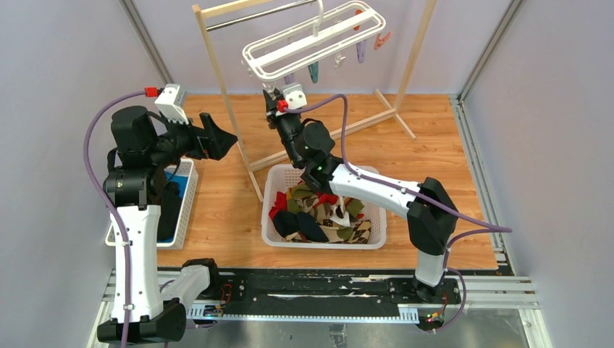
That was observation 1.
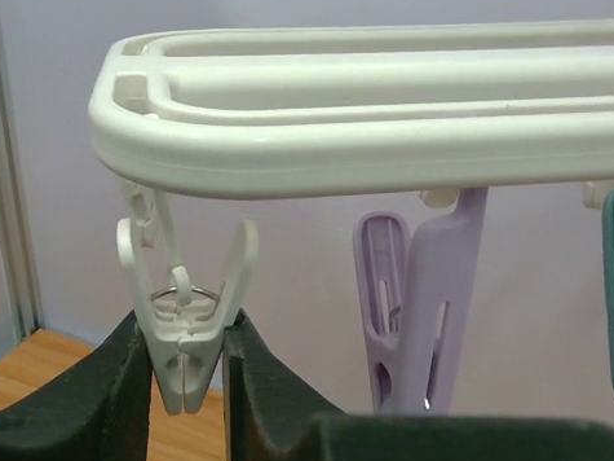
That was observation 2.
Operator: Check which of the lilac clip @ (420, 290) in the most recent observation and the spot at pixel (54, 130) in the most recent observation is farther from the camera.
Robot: The spot at pixel (54, 130) in the most recent observation.
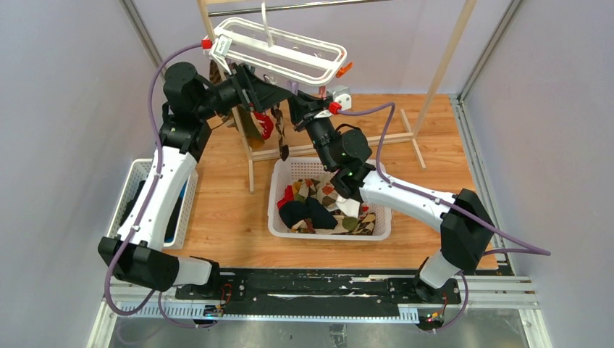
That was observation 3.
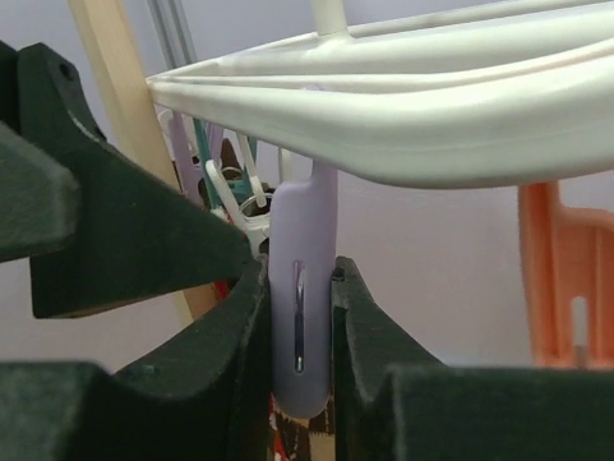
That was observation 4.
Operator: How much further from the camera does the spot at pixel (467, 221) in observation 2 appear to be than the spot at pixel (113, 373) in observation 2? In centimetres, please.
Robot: 4.0 centimeters.
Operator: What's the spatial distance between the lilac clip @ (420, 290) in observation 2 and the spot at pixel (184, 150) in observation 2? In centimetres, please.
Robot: 7.0 centimeters.
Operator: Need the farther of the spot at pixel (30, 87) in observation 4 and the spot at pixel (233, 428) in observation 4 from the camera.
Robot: The spot at pixel (30, 87) in observation 4.
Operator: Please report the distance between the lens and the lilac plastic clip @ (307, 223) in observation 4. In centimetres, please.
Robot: 12.2 centimeters.
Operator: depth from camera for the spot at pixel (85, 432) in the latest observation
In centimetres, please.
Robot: 3.6 centimeters.
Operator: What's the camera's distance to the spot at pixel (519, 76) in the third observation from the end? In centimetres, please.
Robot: 15.5 centimeters.
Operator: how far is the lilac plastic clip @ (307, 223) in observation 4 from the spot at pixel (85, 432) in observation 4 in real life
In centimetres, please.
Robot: 8.8 centimeters.
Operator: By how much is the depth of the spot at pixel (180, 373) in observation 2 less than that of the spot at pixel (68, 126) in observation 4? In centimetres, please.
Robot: 6.3 centimeters.
